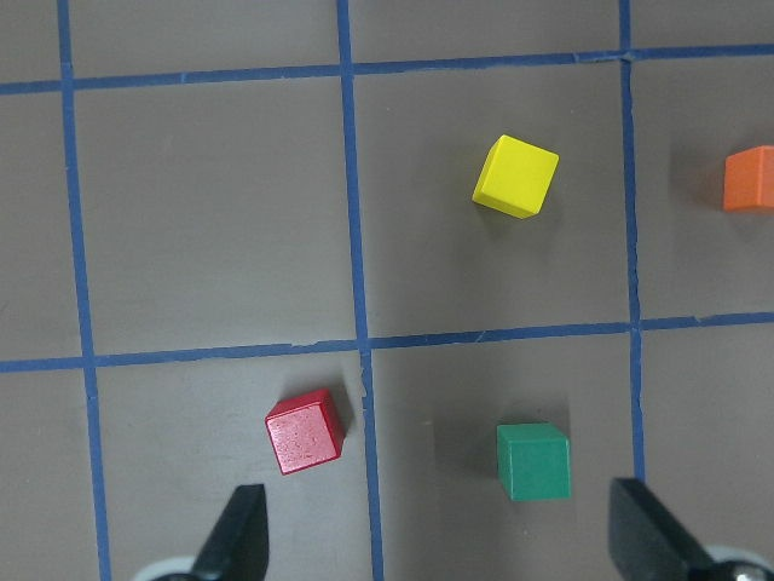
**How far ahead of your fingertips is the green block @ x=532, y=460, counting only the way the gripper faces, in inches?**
11.0

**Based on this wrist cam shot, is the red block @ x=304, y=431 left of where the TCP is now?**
yes

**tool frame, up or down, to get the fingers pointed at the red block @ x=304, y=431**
down

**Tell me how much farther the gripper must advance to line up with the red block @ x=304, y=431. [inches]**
10.8

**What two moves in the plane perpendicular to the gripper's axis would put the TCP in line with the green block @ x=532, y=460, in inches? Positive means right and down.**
(+3.9, +4.3)

